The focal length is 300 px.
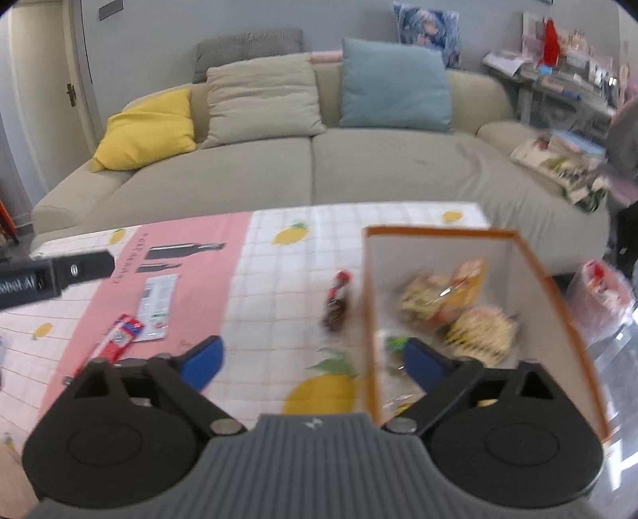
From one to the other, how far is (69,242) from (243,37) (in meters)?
1.058

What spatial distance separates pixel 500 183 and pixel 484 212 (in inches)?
4.83

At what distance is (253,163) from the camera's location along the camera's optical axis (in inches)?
30.76

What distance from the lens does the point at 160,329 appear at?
37.4 centimetres

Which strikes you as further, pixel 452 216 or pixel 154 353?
pixel 452 216

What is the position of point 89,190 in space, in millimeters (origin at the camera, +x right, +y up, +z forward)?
(-763, 264, 770)

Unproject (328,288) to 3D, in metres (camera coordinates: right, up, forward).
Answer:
(0.018, -0.027, 0.422)

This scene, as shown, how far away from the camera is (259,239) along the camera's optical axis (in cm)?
52.5

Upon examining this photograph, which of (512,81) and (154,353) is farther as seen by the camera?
(512,81)

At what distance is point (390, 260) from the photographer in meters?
0.367

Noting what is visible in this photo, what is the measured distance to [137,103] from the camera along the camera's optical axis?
1.014m

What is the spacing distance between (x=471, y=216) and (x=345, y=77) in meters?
0.750

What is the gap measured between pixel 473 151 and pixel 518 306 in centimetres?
65.4

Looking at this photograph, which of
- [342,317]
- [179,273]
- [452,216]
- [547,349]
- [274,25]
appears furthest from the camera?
[274,25]

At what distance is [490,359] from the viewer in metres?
0.268

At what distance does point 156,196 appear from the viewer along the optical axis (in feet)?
2.322

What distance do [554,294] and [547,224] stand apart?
0.570 metres

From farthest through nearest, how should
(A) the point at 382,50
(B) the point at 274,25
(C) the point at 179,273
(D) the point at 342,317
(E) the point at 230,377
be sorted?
1. (B) the point at 274,25
2. (A) the point at 382,50
3. (C) the point at 179,273
4. (D) the point at 342,317
5. (E) the point at 230,377

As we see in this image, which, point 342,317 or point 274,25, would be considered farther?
point 274,25

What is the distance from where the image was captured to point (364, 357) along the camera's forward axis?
33.5 cm

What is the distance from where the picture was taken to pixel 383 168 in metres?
0.710

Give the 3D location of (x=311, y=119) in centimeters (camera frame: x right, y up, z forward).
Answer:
(-1.3, 51.1, 93.7)

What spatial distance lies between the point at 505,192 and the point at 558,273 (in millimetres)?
350
